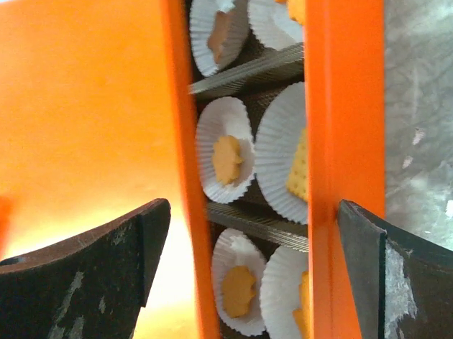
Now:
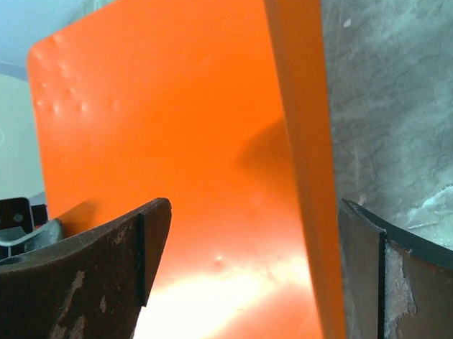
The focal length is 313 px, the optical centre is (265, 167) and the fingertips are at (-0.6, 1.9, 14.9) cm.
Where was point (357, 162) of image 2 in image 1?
[416, 89]
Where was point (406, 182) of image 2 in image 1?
out of view
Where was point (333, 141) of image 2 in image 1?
[386, 66]
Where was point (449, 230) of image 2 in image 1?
out of view
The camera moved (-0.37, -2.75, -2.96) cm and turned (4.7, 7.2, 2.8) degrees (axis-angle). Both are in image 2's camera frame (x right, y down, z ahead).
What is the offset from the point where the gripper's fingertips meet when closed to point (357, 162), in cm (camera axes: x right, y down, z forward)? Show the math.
Same point in image 1: (416, 89)
Lens distortion: small
With the camera's turn undone = (416, 89) rotated by (-4.7, -7.2, -2.8) degrees = (365, 113)
Shift in y = 113 - 162 = -49 px
Pixels from centre = 113 - 167 = -54 px
Depth = (focal length × move down - pixels from centre × move ahead) / shift = (313 × (-2.75) - (-54) × (-2.96)) / (-49) = (-860.75 - 159.84) / (-49) = -1020.59 / (-49) = 20.8 cm
Right of the camera = (x - centre x) × depth / focal length = (357 - 265) × 20.8 / 313 = 6.1 cm
Down from the camera = (y - centre y) × depth / focal length = (162 - 167) × 20.8 / 313 = -0.3 cm
Offset = (right, down, depth) - fingertips = (6.1, -0.3, 20.8) - (-0.6, 1.9, 14.9) = (6.7, -2.2, 5.9) cm
Between the fingers? no
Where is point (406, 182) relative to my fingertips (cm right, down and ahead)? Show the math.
Same point in image 1: out of view, so can't triangulate
Estimated depth ≈ 18.4 cm
Right of the camera = (x - centre x) × depth / focal length = (406 - 265) × 18.4 / 313 = 8.3 cm
Down from the camera = (y - centre y) × depth / focal length = (182 - 167) × 18.4 / 313 = 0.9 cm
Offset = (right, down, depth) - fingertips = (8.3, 0.9, 18.4) - (-0.6, 1.9, 14.9) = (8.9, -1.0, 3.5) cm
Between the fingers? no
